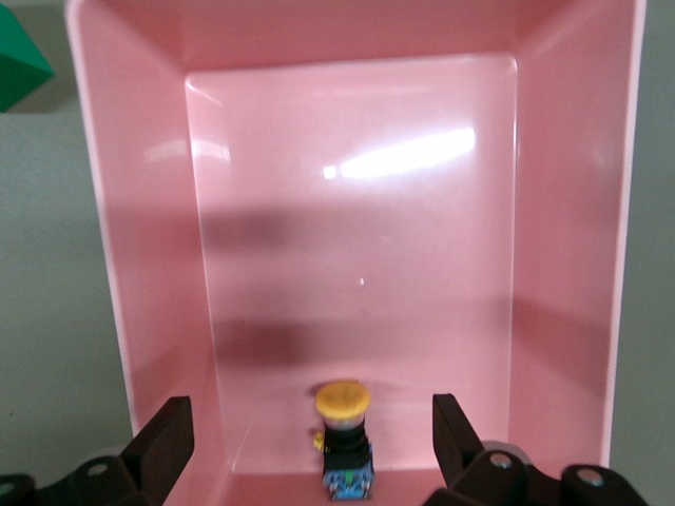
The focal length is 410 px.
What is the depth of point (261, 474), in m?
0.322
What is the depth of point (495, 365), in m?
0.302
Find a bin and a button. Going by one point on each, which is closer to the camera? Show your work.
Bin: at (137, 264), depth ≈ 21.9 cm
Button: at (345, 434), depth ≈ 28.8 cm
Depths: 21.9 < 28.8
Closer: bin
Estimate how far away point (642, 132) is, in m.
0.268
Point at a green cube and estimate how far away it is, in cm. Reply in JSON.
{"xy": [20, 69], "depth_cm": 24.9}
